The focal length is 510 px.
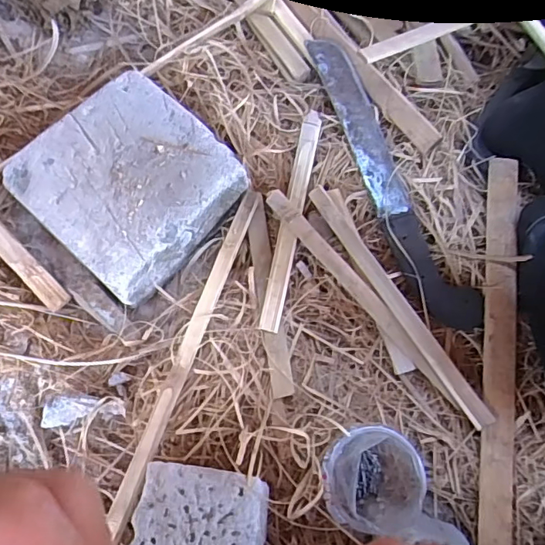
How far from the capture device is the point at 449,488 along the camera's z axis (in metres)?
0.51

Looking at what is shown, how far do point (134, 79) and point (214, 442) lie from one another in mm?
425

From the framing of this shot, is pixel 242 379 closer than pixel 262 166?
Yes

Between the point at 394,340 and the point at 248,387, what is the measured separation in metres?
0.16

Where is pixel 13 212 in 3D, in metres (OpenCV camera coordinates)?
(-0.318, -0.073, 0.621)

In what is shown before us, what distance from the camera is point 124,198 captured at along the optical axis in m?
0.54

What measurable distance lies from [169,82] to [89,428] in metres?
0.44

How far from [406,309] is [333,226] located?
0.396 ft

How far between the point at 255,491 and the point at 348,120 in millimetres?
418

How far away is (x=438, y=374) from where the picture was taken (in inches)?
19.43

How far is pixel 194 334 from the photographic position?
1.760 ft

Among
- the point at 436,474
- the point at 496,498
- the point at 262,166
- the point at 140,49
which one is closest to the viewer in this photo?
the point at 496,498

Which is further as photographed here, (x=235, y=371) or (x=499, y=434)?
(x=235, y=371)

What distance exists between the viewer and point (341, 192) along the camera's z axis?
0.58 meters

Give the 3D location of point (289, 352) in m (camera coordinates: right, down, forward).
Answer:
(0.019, 0.087, 0.551)

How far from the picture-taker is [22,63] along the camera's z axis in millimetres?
703

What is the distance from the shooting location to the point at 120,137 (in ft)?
1.85

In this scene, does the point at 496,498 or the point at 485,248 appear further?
the point at 485,248

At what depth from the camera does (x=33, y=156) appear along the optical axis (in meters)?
0.55

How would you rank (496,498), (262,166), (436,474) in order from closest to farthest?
(496,498), (436,474), (262,166)

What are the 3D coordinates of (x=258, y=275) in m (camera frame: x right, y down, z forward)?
(-0.015, 0.003, 0.570)

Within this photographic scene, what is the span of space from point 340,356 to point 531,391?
0.622 feet

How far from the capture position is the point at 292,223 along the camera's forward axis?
0.56 metres
